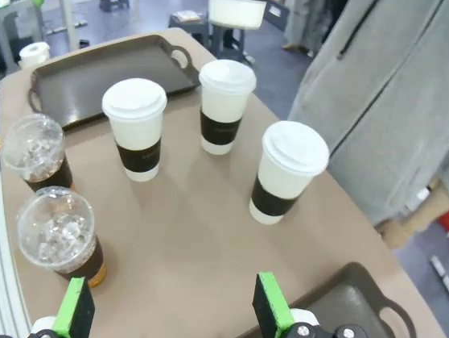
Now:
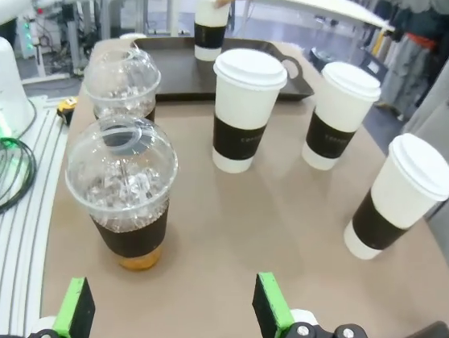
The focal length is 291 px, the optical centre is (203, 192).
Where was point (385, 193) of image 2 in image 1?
[268, 178]
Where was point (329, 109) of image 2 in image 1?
[213, 108]
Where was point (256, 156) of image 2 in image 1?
[161, 161]
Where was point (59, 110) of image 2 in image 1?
out of view
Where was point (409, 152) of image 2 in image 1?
[278, 145]
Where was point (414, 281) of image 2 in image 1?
[323, 231]
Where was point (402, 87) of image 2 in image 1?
[306, 25]
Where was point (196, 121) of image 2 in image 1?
[103, 139]
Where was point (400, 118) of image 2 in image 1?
[310, 55]
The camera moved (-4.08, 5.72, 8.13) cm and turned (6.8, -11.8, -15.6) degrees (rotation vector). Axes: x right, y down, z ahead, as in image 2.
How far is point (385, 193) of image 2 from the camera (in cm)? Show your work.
Match in image 1: (268, 178)
Lens distortion: too large to triangulate
Estimated depth ≈ 28.1 cm
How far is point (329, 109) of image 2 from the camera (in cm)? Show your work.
Match in image 1: (213, 108)
Lens distortion: too large to triangulate
Estimated depth ≈ 37.7 cm
